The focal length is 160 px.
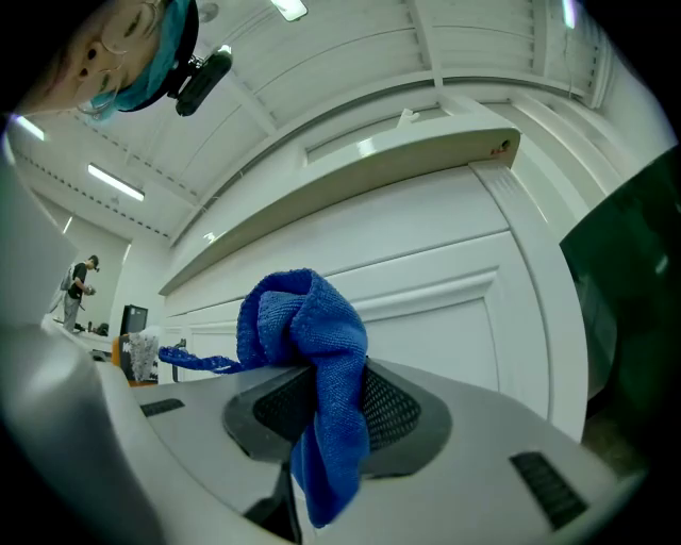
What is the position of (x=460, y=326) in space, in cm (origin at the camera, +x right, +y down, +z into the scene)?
(9.4, 3.8, 10.6)

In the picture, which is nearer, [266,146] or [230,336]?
[230,336]

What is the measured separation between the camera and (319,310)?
3.35 inches

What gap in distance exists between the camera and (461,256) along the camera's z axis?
0.379ft

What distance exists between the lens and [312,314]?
3.28 inches

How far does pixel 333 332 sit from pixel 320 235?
0.416 ft

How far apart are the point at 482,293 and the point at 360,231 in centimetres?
12.6

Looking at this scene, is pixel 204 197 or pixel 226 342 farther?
pixel 204 197

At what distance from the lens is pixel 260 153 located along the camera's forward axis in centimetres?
160.1

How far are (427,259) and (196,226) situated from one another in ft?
11.365

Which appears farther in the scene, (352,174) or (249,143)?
(249,143)

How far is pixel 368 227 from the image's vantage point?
0.161 meters

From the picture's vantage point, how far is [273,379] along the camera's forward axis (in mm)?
65

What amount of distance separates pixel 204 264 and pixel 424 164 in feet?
1.370

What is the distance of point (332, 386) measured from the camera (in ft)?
0.272

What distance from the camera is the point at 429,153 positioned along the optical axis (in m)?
0.130

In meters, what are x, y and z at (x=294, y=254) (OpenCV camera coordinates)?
(-0.057, -0.029, 0.192)

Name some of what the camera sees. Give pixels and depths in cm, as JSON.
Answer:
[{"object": "cloth", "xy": [338, 389], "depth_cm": 8.3}]
